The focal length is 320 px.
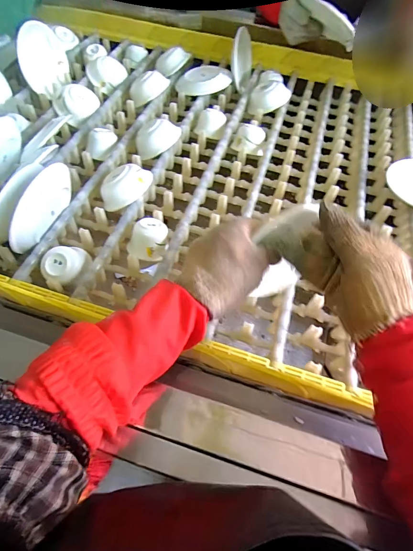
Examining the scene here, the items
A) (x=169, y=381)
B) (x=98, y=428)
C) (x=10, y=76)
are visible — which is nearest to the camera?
(x=98, y=428)

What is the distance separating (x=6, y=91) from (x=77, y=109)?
0.646ft

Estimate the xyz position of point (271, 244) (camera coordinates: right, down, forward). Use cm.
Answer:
(7.5, -3.6, 37.1)

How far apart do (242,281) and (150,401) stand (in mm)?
181

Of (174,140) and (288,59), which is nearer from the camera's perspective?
(174,140)

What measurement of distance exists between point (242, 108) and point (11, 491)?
83.4cm

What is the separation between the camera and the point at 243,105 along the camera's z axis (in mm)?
797

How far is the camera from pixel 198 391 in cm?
41.3

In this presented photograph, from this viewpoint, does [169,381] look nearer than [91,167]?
Yes

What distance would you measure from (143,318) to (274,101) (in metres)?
0.711

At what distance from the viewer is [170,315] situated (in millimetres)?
328

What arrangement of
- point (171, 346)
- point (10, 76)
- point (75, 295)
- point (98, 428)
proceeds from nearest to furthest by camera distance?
point (98, 428) < point (171, 346) < point (75, 295) < point (10, 76)

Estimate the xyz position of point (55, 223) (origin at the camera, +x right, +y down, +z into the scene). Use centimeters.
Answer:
(-26.3, -9.1, 56.0)

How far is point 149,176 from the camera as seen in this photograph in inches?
24.24

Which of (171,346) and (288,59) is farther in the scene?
(288,59)

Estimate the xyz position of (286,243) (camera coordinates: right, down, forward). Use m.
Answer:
(0.091, -0.037, 0.366)

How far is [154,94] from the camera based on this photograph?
79.9 centimetres

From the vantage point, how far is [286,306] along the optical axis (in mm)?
489

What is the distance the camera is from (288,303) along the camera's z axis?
492mm

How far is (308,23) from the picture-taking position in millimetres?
714

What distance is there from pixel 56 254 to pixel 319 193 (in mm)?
548

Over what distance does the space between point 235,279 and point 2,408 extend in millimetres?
232

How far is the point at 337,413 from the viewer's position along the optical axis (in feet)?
1.318
